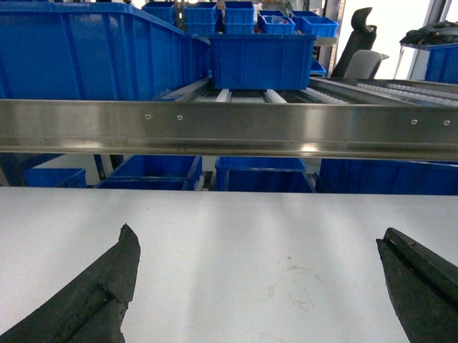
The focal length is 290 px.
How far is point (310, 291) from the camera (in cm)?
38.5
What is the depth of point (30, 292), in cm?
38.1
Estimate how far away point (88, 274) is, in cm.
7.7
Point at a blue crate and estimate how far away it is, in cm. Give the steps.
Position in the image: (287, 53)
Edge pixels: (213, 61), (310, 62)
Size in the image = √((310 - 213)² + (62 - 61)²) = 97 px
Actual size ≈ 30.2 cm
Depth = focal length × actual size / size in the image = 290 × 30.2 / 97 = 90.3 cm
